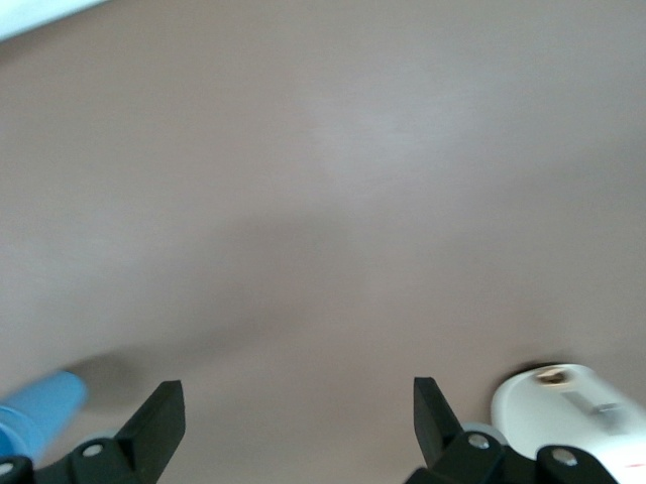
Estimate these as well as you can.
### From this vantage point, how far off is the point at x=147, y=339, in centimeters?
51.1 centimeters

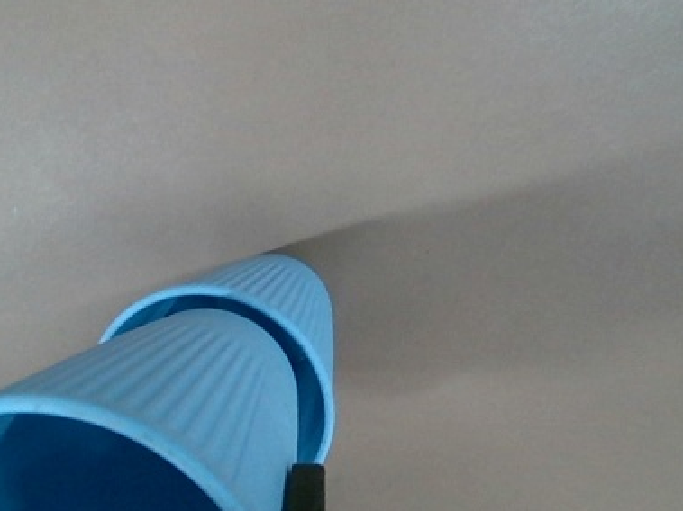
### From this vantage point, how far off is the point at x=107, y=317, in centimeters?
33.6 centimeters

